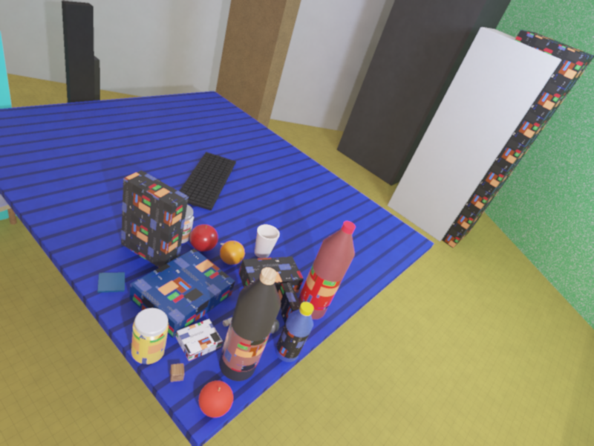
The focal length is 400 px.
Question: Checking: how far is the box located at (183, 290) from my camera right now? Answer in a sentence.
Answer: The depth is 38.9 inches.

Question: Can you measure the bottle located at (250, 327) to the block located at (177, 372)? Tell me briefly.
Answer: Best guess: 8.3 inches.

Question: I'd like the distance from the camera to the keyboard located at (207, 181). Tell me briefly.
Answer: 57.5 inches or so.

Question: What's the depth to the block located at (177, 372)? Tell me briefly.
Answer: Maybe 33.6 inches.

